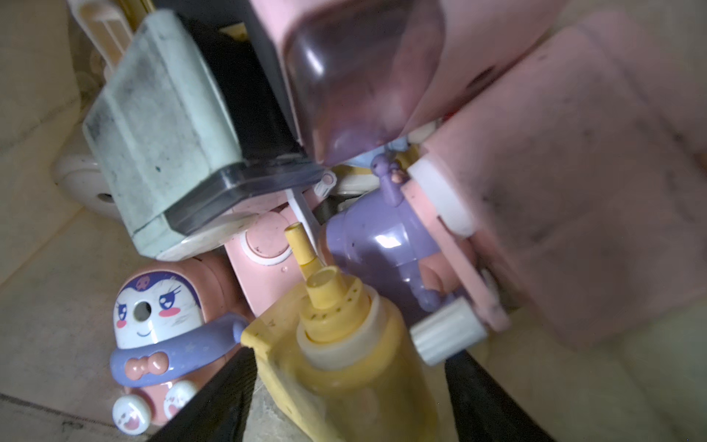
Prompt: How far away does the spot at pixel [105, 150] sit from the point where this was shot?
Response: 9.4 cm

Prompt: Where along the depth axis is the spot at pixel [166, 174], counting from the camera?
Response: 8.2 cm

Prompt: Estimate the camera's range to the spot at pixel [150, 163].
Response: 8.4 cm

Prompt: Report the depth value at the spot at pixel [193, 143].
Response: 7.4 cm

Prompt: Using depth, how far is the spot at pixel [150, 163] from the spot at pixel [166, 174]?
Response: 0.9 cm

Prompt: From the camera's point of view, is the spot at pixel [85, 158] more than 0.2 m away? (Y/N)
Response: N

